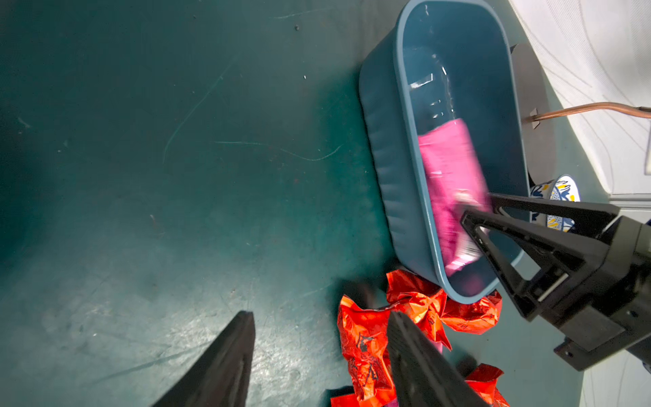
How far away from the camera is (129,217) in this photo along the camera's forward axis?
140 millimetres

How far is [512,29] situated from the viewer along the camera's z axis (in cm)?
36.4

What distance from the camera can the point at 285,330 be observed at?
0.187m

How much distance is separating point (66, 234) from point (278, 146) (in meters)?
0.136

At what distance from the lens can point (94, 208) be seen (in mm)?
133

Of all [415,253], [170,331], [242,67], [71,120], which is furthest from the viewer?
[415,253]

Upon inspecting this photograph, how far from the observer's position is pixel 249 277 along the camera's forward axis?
174 mm

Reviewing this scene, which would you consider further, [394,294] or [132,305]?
[394,294]

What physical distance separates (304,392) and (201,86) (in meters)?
0.241

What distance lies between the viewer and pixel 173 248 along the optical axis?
15.1 cm

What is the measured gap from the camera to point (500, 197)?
205 mm

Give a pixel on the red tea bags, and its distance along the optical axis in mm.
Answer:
(363, 341), 183 mm

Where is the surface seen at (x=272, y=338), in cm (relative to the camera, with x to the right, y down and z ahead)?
(-4.1, 10.4, 18.2)

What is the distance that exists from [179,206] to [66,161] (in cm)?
5.9

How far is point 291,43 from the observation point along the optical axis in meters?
0.189

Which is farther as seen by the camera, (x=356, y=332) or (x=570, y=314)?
(x=356, y=332)

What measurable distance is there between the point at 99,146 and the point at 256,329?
6.03 inches

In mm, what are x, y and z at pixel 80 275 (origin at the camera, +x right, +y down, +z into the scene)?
(-139, 41, 131)
